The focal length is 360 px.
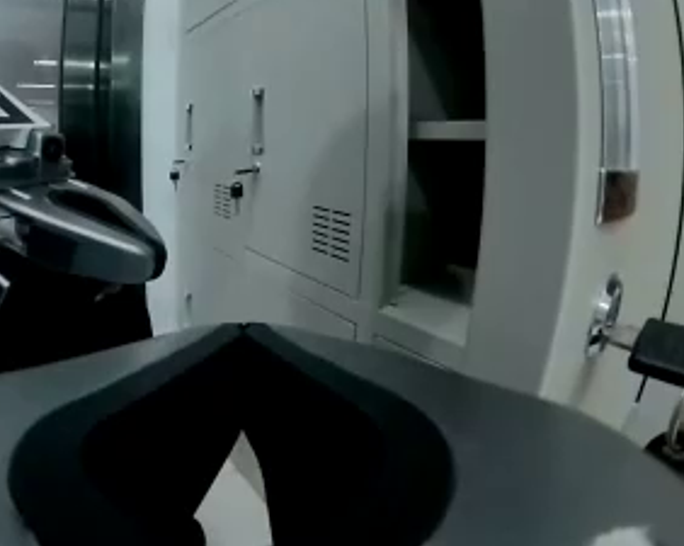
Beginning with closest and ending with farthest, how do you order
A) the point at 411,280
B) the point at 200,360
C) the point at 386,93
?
1. the point at 200,360
2. the point at 386,93
3. the point at 411,280

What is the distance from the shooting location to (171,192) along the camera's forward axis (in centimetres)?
82.3

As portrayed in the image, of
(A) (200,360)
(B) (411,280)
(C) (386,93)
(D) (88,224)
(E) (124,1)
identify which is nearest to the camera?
(A) (200,360)

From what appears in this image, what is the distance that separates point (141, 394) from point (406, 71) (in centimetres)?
38.4

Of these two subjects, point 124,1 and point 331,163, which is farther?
point 124,1

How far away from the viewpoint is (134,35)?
0.639 meters

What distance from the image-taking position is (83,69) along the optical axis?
69.1 centimetres

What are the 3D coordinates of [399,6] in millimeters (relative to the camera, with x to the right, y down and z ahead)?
(75, -277, 330)

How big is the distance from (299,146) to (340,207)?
0.361 ft

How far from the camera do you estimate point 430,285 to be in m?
0.483

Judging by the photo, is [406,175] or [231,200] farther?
[231,200]

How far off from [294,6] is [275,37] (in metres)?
0.062

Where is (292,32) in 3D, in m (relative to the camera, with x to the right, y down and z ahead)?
(-0.058, -0.332, 0.435)

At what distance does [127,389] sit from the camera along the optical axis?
0.072 meters

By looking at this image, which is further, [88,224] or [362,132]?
[362,132]

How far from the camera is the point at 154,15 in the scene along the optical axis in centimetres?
64.5

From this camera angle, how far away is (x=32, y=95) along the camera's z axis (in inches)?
26.05

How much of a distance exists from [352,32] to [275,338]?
393 mm

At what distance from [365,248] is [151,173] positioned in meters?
0.626

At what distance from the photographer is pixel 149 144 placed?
0.752m

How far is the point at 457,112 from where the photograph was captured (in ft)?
1.414

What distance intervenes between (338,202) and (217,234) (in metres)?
0.348

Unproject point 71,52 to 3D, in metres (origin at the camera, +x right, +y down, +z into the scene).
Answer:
(-0.694, -0.543, 0.657)
